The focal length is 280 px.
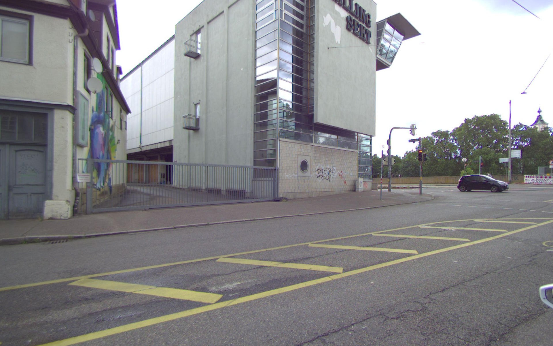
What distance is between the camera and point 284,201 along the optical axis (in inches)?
617

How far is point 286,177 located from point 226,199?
479 cm

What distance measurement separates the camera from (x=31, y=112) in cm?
928

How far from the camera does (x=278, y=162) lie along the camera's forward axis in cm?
1765

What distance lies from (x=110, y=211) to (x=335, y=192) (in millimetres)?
14659

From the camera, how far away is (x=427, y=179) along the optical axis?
47.2 metres

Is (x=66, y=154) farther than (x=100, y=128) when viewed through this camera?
No

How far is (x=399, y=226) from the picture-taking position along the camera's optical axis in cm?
805

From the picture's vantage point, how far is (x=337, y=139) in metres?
22.3

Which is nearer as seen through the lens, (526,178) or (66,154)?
(66,154)

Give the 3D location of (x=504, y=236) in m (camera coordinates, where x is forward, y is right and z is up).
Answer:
(6.81, 5.43, -1.41)

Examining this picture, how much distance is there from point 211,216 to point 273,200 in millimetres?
6297

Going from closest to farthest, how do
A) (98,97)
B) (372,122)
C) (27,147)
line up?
(27,147)
(98,97)
(372,122)

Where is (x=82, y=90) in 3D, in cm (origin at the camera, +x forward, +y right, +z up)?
(1153, -799, 329)

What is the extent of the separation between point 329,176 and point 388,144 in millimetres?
8461

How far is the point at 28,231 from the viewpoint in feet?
23.3

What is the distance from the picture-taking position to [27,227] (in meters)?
7.74

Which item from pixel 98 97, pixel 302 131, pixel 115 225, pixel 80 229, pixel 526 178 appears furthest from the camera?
pixel 526 178

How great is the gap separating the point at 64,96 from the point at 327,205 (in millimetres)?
11333

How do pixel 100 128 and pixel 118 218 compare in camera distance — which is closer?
pixel 118 218

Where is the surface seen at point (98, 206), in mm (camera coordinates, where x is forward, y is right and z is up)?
(12366, -7834, -1297)

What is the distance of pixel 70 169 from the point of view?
10002mm

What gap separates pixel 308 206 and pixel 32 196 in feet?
34.3
